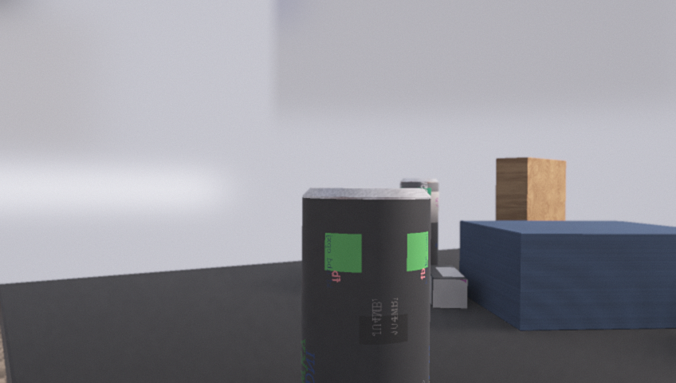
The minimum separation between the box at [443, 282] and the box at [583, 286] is 0.6 cm.
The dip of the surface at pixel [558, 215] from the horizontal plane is 90°.
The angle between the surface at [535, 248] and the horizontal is 90°.
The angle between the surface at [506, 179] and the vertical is 0°.
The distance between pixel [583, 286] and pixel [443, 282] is 13.2 cm.
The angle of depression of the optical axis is 1°.
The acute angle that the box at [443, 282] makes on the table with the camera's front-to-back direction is 3°.
